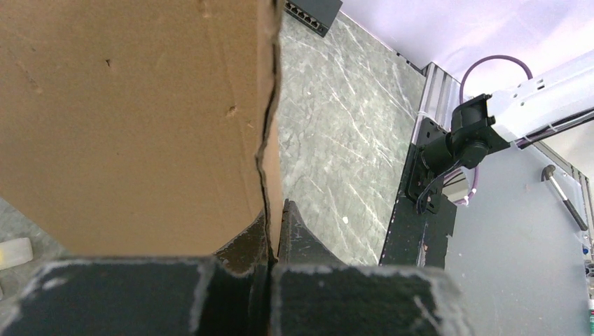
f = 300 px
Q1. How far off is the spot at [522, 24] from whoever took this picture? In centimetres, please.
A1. It's about 58.8 cm away.

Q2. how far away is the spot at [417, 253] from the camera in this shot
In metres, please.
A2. 0.471 m, roughly.

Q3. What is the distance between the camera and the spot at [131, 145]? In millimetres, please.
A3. About 159 mm.

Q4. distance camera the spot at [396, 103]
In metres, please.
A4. Estimated at 0.599 m.

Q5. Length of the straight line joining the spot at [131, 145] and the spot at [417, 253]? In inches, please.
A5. About 17.4 in apart.

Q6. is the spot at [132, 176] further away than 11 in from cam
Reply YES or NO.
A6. NO

